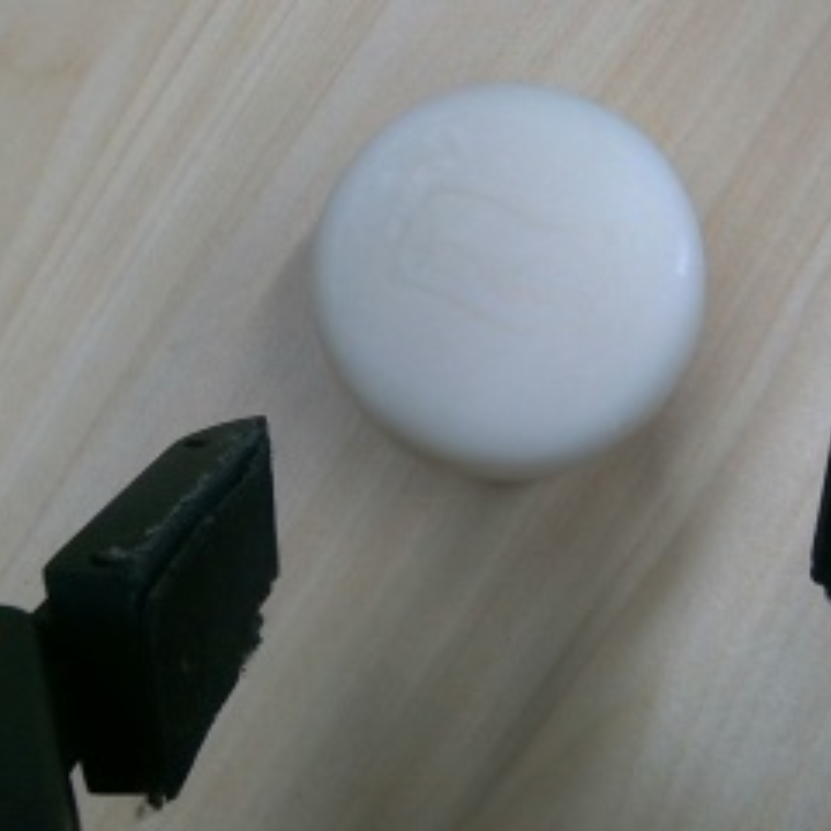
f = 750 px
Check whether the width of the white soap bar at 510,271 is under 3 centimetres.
no
